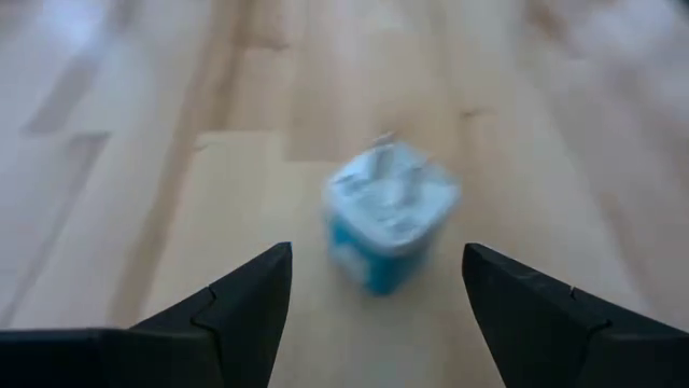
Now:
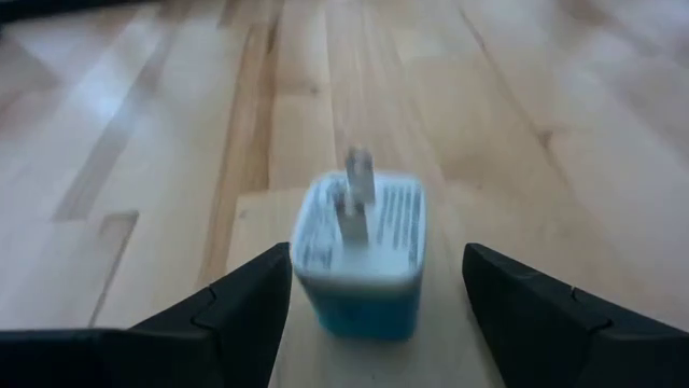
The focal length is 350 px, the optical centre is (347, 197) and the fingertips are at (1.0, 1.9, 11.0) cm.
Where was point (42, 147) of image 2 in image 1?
[11, 60]
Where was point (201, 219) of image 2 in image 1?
[164, 147]
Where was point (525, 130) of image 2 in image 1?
[452, 107]
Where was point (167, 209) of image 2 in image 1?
[133, 135]
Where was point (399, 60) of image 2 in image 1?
[362, 29]
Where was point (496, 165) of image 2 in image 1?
[421, 133]
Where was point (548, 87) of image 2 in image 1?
[483, 73]
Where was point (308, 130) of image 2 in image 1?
[270, 82]
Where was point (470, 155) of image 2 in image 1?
[402, 121]
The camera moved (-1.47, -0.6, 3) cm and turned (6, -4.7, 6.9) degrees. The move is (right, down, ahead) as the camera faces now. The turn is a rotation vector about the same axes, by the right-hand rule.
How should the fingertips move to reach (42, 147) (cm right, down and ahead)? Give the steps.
Match in image 1: (11, 60)
Lens distortion: small
Without the rotation = (11, 60) rotated by (-6, 4.7, -6.9) degrees = (60, 144)
Parallax in x = 60 - 42 = 18 px
Pixels from centre = 60 - 347 = -287 px
Depth = (focal length * move right - pixels from centre * move ahead) / parallax = (350 * (-1.47) - (-287) * 3) / 18 = (-514.5 - (-861)) / 18 = 346.5 / 18 = 19.2 cm
Right of the camera ≈ -17.0 cm
Down from the camera ≈ -2.8 cm
From the fingertips = (right, down, depth) - fingertips = (-17.0, -2.8, 19.2) - (1.0, 1.9, 11.0) = (-18.0, -4.7, 8.2) cm
If I closed now, would that point be between the fingertips? no
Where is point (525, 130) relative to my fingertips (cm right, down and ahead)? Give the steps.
Match in image 1: (452, 107)
Lens distortion: small
Without the rotation = (452, 107) rotated by (-6, 4.7, -6.9) degrees = (472, 130)
Parallax in x = 472 - 525 = -53 px
Pixels from centre = 472 - 347 = 125 px
Depth = (focal length * move right - pixels from centre * move ahead) / parallax = (350 * (-1.47) - 125 * 3) / (-53) = (-514.5 - 375) / (-53) = -889.5 / (-53) = 16.8 cm
Right of the camera ≈ 8.7 cm
Down from the camera ≈ -3.2 cm
From the fingertips = (right, down, depth) - fingertips = (8.7, -3.2, 16.8) - (1.0, 1.9, 11.0) = (7.7, -5.1, 5.8) cm
If I closed now, would that point be between the fingertips? no
